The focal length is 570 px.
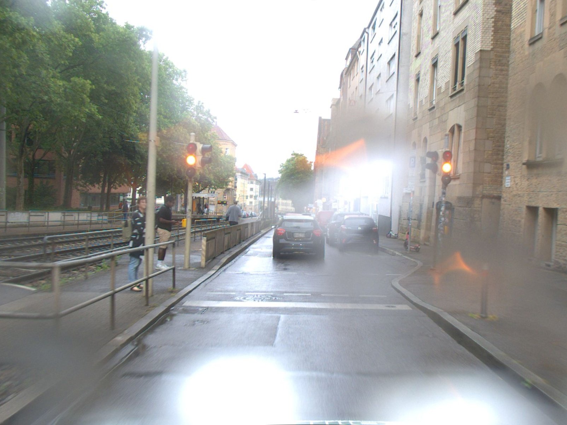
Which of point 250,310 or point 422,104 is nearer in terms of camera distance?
point 250,310

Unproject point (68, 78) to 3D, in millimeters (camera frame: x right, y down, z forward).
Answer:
(-14629, -8696, 39678)

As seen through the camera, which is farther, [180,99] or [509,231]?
[180,99]

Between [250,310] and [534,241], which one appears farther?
[534,241]

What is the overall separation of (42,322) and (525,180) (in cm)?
1357

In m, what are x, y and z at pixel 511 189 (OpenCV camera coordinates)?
(6.86, -0.65, 16.94)

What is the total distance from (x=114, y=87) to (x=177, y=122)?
21.0 m

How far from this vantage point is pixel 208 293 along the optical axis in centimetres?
970

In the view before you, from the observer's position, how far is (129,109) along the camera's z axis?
42.6 metres

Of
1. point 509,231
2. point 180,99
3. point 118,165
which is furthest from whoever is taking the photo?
point 180,99

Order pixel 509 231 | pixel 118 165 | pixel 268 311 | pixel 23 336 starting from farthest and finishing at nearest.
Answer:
pixel 118 165 → pixel 509 231 → pixel 268 311 → pixel 23 336

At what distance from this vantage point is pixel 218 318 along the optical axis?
749 centimetres

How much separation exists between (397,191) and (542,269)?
2319cm

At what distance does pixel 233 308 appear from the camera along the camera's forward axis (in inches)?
326

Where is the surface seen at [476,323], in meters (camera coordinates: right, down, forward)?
(2.41, 1.33, 7.06)

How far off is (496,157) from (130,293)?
1569 cm

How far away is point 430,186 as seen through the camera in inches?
1073

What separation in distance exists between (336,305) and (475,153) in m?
13.8

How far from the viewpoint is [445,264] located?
15053mm

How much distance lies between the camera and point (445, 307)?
25.8 feet

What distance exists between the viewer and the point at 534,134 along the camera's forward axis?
15712mm

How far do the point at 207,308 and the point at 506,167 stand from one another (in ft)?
40.4

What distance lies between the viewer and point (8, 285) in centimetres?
955
